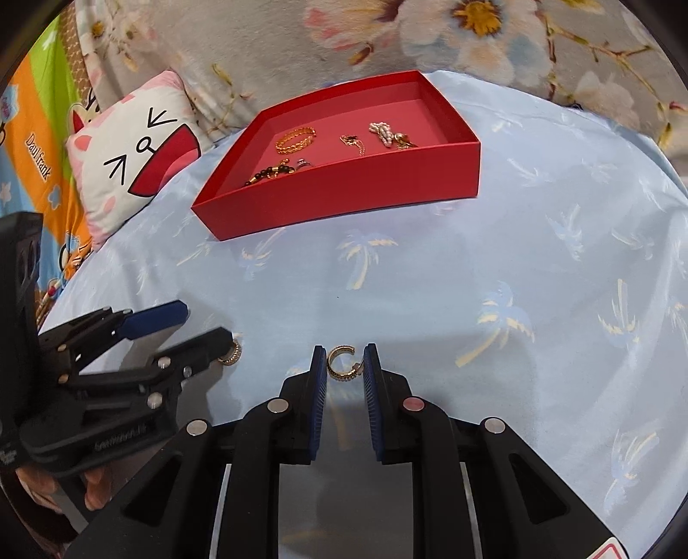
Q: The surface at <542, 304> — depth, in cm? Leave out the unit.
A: 12.1
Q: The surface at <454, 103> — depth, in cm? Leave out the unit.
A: 25.9
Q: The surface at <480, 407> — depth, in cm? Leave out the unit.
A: 10.1
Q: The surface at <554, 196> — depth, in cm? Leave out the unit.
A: 16.1
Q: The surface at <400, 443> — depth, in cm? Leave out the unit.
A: 6.6
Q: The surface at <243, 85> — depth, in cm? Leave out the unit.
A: 39.4
